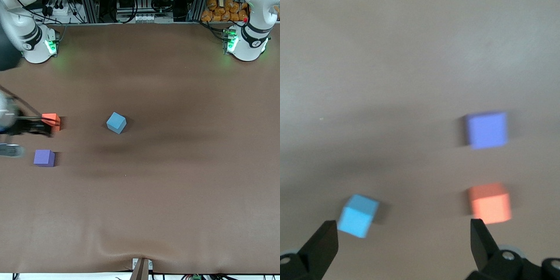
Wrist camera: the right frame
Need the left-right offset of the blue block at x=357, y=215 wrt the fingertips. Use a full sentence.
The side offset from the fingertips to the blue block at x=357, y=215 works out to 12.0 cm left.
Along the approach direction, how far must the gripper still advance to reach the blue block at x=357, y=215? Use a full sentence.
Looking down the gripper's axis, the fingertips are behind the blue block at x=357, y=215 by 31.5 cm.
